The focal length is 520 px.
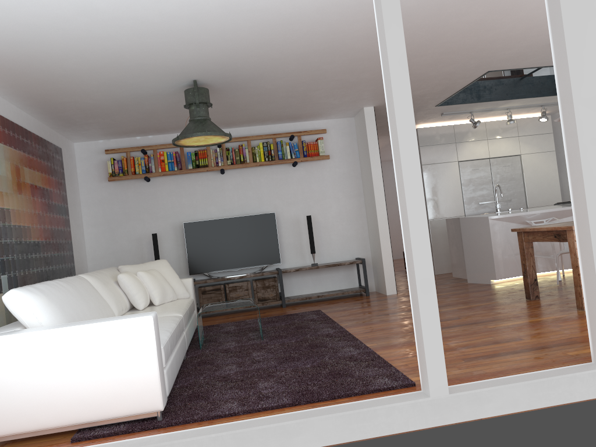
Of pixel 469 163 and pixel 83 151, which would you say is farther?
pixel 469 163

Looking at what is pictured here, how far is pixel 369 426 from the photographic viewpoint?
232 centimetres

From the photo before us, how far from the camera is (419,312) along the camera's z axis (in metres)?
2.27

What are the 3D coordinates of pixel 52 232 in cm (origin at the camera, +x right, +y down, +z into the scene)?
(-267, 10, 562)

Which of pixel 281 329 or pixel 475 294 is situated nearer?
pixel 281 329

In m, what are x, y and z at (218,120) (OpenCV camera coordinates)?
(-1.02, -1.32, 6.62)

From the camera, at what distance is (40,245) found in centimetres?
521

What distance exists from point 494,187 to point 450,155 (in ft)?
3.10

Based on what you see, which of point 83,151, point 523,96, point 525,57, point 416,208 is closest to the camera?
point 416,208

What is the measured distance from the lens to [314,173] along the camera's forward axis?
23.9 feet

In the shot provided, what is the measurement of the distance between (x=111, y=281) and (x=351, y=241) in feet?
11.8

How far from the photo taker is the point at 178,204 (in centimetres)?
704

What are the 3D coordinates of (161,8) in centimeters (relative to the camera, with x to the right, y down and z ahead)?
(-89, -140, 335)

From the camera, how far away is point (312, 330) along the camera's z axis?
488cm

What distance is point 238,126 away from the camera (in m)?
7.10

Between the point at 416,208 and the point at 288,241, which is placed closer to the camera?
the point at 416,208

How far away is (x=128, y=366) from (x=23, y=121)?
11.5ft

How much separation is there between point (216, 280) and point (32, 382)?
3994mm

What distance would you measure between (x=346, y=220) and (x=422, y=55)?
2.89 m

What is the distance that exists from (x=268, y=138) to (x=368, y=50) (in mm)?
2693

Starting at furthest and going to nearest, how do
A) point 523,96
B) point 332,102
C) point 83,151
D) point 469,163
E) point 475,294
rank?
point 469,163
point 523,96
point 83,151
point 332,102
point 475,294

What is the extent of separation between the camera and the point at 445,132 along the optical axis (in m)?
8.59

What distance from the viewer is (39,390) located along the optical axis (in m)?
2.75
